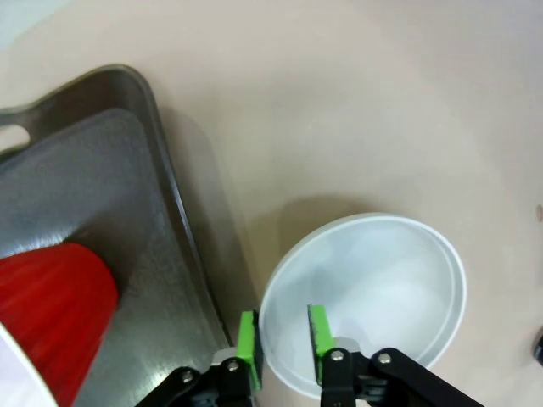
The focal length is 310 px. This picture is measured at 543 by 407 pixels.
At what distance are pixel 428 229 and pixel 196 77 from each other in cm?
14.7

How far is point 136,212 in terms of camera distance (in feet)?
0.55

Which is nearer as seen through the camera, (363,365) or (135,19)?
(363,365)

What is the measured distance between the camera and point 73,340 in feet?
0.37

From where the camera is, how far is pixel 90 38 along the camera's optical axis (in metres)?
0.14

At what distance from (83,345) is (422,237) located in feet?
0.61

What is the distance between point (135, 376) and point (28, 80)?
220mm

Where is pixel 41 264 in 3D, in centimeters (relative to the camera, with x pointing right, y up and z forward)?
(-11.3, -2.8, 12.5)

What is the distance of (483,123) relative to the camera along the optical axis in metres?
0.17

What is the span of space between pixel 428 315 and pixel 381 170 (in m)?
0.10

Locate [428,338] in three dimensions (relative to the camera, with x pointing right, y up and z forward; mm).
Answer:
(105, -82, 166)

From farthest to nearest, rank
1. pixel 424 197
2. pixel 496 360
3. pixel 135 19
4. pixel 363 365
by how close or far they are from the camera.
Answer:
1. pixel 496 360
2. pixel 424 197
3. pixel 135 19
4. pixel 363 365

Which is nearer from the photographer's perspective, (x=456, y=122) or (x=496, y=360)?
(x=456, y=122)

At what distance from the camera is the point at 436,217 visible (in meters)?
0.18

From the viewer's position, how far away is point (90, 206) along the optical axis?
165mm

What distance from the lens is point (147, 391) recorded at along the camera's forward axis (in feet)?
0.65

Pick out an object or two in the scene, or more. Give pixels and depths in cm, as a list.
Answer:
- round white bowl (382,289): 17.2 cm

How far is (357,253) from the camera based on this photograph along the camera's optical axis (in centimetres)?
16.6
